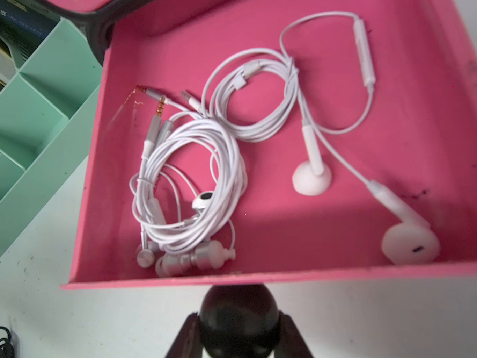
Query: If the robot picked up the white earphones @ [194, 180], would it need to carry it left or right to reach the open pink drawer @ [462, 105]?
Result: right
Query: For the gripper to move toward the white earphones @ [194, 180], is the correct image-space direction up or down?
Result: up
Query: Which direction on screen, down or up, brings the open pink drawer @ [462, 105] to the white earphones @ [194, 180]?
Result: down
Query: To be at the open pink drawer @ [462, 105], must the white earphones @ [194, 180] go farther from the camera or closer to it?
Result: closer
